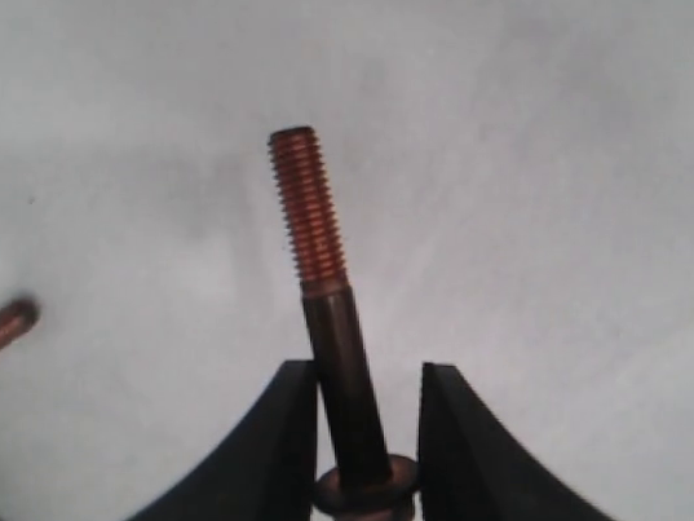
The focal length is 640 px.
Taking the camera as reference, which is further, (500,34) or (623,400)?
(623,400)

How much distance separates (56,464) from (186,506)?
0.161 m

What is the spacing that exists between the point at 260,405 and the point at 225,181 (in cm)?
10.4

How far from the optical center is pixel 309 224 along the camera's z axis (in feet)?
0.344

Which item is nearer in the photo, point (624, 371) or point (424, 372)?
point (424, 372)

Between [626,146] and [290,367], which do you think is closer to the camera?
[290,367]

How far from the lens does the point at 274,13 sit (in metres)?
0.178

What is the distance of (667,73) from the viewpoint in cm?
17.6

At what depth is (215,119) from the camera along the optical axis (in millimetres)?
185

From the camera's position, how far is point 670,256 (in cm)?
18.7

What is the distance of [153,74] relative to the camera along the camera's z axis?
7.21 inches

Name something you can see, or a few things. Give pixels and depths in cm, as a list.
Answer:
- white cloth [596,150]: 18.2 cm
- copper-coloured bolt [327,268]: 10.6 cm

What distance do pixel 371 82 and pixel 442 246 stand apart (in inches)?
2.06

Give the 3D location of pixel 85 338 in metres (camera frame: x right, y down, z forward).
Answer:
(-0.080, 0.024, 0.201)

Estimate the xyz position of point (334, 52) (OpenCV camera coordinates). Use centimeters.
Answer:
(-0.4, -5.9, 17.9)

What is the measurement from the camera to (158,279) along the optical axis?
0.642ft

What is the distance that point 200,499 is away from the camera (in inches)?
2.90

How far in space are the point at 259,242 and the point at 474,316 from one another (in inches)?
2.72
